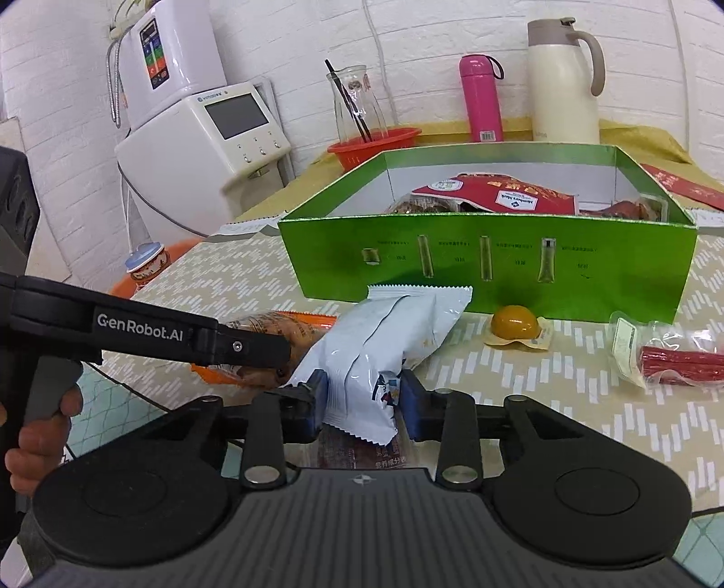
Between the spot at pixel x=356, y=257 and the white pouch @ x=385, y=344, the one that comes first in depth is the white pouch @ x=385, y=344.
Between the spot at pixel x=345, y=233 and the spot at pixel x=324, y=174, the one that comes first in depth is the spot at pixel x=345, y=233.
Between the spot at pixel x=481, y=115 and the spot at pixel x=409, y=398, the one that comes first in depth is the spot at pixel x=409, y=398.
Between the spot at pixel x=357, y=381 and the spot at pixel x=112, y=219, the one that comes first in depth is the spot at pixel x=357, y=381.
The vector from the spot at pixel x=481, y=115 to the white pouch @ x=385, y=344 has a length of 56.3 centimetres.
